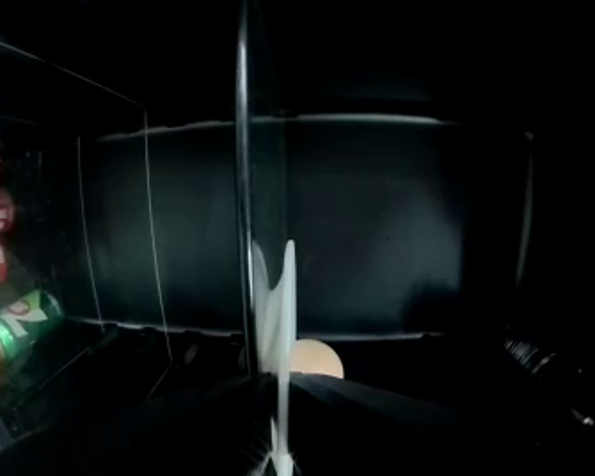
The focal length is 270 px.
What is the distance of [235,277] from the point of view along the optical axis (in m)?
0.330

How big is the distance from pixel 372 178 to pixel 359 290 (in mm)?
138

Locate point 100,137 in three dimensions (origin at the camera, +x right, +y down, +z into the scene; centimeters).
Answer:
(-26.7, -14.1, 30.2)

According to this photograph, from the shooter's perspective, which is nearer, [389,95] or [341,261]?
[389,95]

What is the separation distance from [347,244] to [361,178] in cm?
8.0

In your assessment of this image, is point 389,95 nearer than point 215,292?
Yes

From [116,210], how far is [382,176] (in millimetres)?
348

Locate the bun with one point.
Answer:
(318, 359)

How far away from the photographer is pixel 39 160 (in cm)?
30.4

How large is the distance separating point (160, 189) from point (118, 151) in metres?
0.084

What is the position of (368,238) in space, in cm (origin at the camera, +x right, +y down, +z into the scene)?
(8.6, 0.1, 31.9)

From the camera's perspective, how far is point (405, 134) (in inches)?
11.60

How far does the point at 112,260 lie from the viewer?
0.333 m

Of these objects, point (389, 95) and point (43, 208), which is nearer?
point (389, 95)

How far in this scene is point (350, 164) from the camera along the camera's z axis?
304 millimetres

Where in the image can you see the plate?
[281,329]

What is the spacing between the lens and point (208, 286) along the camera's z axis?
13.16 inches

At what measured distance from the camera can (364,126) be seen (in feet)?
0.966

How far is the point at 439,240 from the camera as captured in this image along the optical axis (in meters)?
0.317
